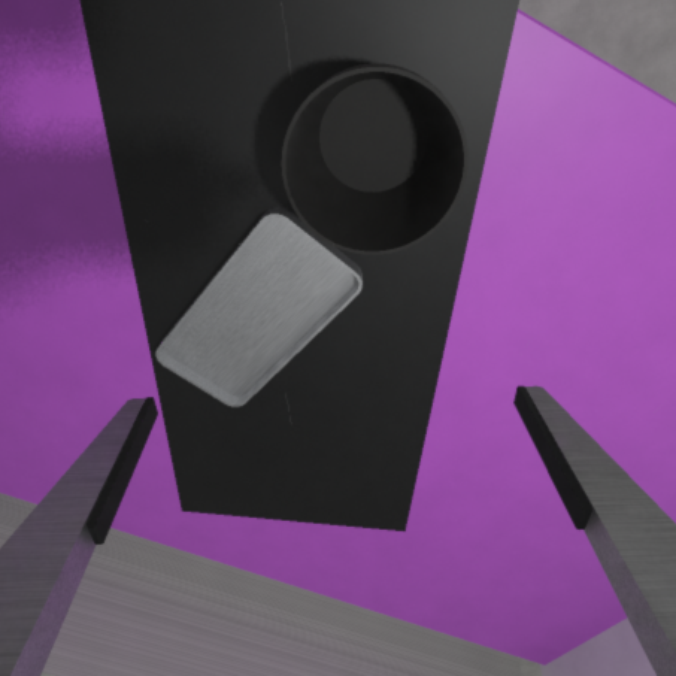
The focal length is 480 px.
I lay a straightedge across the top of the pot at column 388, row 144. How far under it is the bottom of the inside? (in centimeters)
8 centimeters
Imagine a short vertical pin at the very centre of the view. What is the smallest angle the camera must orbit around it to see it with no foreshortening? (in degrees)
55°
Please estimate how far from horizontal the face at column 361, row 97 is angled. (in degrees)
0°
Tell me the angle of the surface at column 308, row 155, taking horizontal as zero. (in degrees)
76°
